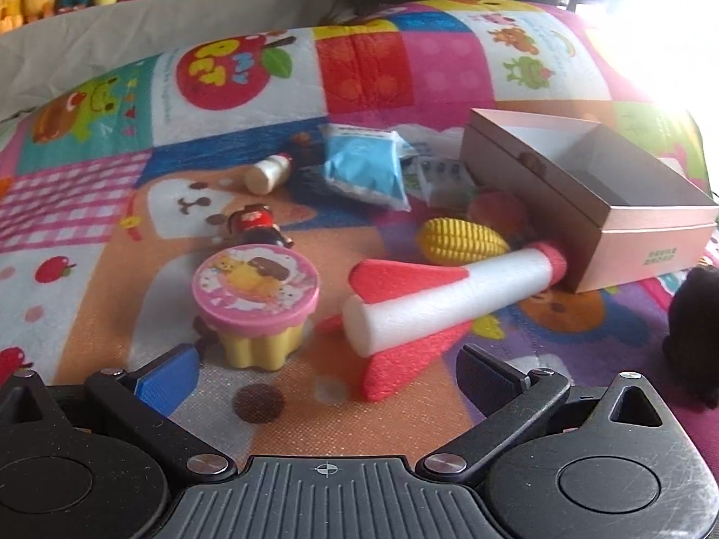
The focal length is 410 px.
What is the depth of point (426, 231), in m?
0.248
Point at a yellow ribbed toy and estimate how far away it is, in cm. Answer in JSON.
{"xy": [446, 240], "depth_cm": 23.9}
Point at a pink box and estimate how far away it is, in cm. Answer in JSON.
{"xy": [622, 218], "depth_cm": 21.2}
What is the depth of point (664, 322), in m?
0.215
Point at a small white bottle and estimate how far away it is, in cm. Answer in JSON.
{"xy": [269, 174], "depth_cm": 32.0}
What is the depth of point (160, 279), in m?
0.237
